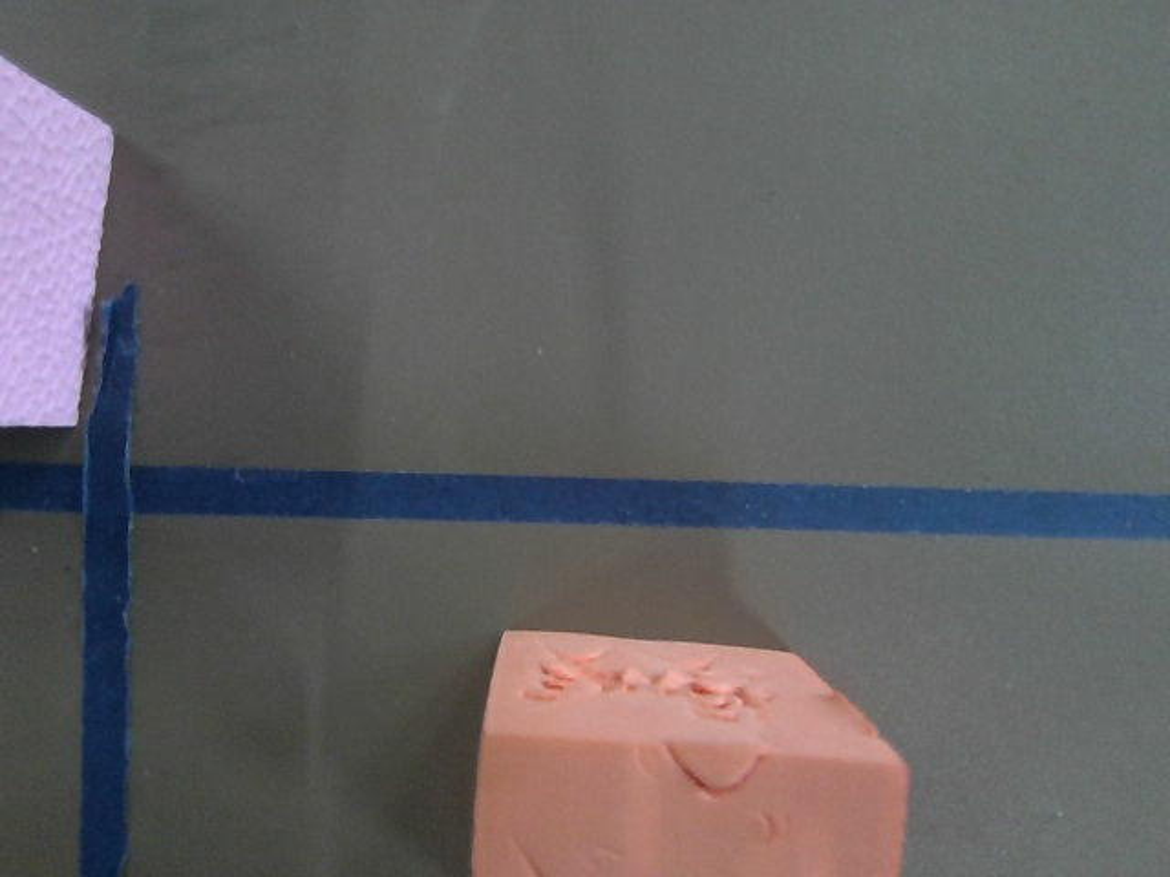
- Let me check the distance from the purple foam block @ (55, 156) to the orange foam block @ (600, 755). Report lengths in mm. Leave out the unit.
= 140
